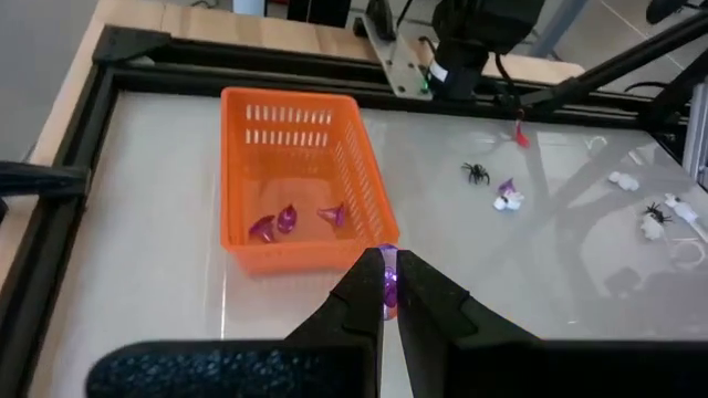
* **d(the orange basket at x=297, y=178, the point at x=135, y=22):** 28.7 cm
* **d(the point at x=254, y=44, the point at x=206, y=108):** 14.0 cm
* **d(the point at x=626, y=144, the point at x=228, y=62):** 55.0 cm
